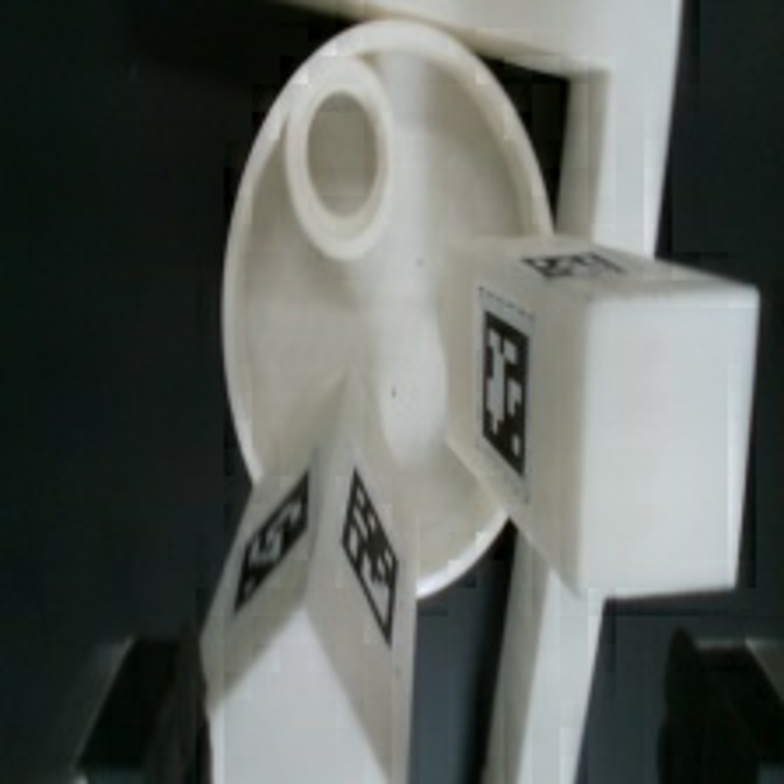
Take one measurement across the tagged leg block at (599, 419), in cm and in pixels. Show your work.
True size ≈ 7.4 cm
Opposite edges: (451, 407), (747, 431)
Size in the image = √((747 − 451)² + (431 − 407)²) = 297 px
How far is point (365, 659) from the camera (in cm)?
11.4
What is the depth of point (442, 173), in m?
0.179
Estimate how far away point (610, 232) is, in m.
0.166
